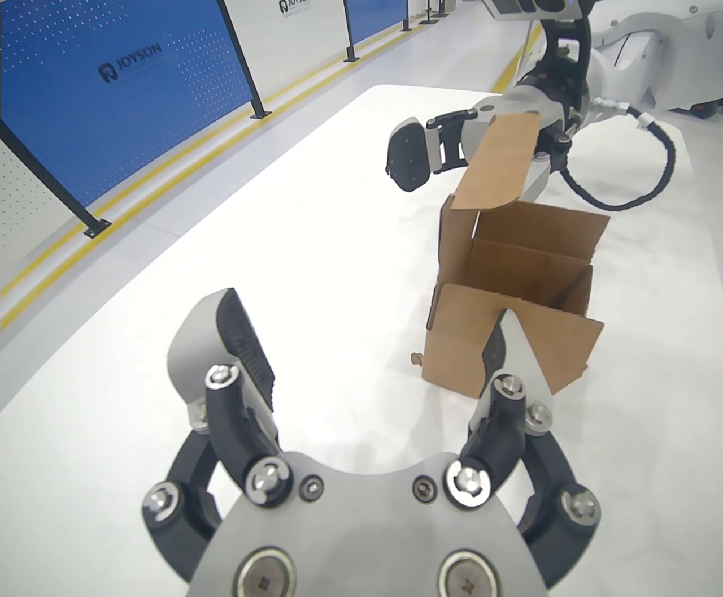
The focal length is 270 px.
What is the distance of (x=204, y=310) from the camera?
8.7cm

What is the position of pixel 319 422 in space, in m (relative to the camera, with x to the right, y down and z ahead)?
(-0.037, 0.098, 0.211)

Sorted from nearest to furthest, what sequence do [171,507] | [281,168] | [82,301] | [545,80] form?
1. [171,507]
2. [545,80]
3. [281,168]
4. [82,301]

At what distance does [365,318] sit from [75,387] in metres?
0.30

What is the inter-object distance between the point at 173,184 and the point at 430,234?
203.4 cm

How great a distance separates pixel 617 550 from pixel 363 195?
1.323 feet

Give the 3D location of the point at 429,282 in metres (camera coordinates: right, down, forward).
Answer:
(0.063, -0.016, 0.274)

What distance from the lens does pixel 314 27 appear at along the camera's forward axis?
7.401 ft

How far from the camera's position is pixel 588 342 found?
12.5 centimetres

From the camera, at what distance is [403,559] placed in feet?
0.16

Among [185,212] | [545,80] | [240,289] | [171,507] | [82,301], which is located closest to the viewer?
[171,507]

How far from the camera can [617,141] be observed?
0.38 m

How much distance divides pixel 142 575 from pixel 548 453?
10.55 inches

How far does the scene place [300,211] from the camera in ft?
1.18

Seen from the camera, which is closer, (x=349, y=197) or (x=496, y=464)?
(x=496, y=464)

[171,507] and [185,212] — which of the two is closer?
[171,507]

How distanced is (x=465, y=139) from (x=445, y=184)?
13.1 cm

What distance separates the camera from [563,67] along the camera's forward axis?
202 mm

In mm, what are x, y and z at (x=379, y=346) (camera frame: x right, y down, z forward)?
(12, 43, 242)

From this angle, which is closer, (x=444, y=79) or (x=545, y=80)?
(x=545, y=80)

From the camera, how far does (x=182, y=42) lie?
1487 millimetres

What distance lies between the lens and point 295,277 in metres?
0.30

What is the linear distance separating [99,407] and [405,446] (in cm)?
28.2
